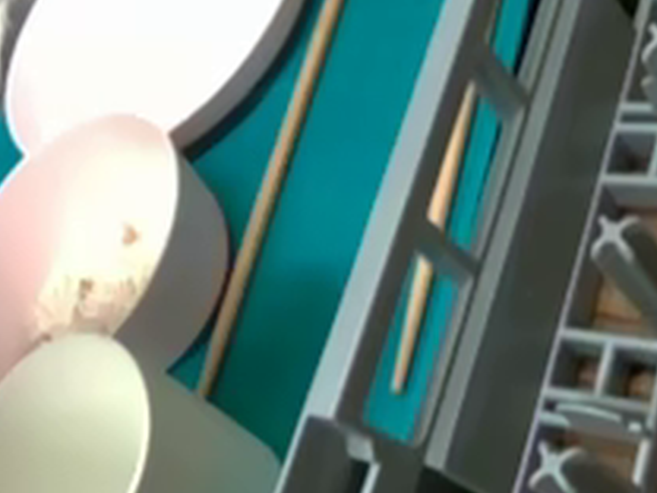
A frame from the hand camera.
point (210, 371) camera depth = 394 mm
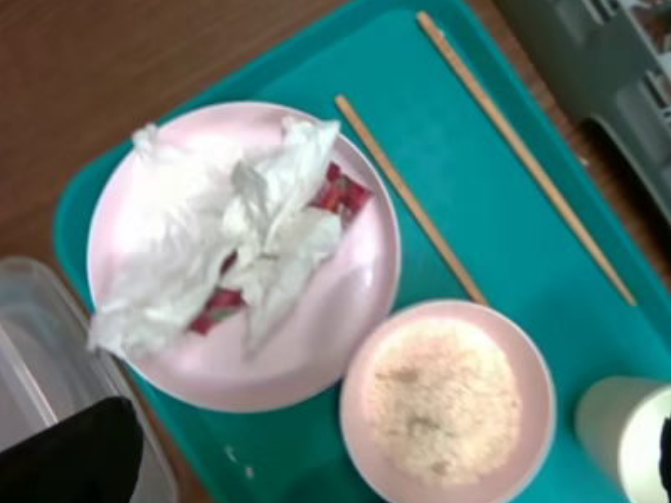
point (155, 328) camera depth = 309 mm
